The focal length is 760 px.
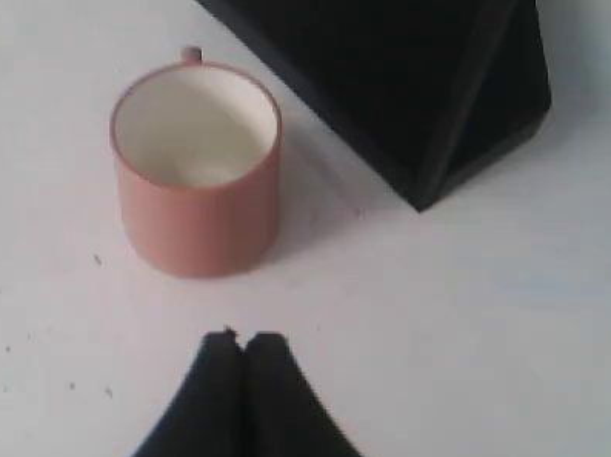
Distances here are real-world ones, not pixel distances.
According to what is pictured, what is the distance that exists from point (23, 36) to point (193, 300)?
238mm

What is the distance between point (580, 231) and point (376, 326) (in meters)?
0.135

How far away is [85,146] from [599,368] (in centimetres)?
30.3

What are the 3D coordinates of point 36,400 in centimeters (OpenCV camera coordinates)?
(-12.8, 8.2, 35.5)

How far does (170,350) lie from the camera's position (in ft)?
1.236

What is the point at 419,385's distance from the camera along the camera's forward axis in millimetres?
379

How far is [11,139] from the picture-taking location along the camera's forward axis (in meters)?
0.444

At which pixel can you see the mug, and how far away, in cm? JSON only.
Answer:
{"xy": [197, 170], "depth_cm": 43.1}

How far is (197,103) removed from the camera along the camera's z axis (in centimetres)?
38.7

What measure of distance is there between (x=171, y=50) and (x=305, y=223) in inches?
6.44

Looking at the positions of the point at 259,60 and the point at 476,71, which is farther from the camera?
the point at 259,60

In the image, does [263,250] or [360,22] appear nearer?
[263,250]

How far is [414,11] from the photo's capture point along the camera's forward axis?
0.522 m

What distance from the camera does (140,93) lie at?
0.368 m

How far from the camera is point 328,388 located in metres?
0.374

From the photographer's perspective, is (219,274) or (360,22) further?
(360,22)

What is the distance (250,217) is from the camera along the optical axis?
0.368m

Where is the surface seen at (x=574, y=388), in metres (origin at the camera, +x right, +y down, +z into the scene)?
(0.128, 0.076, 0.386)
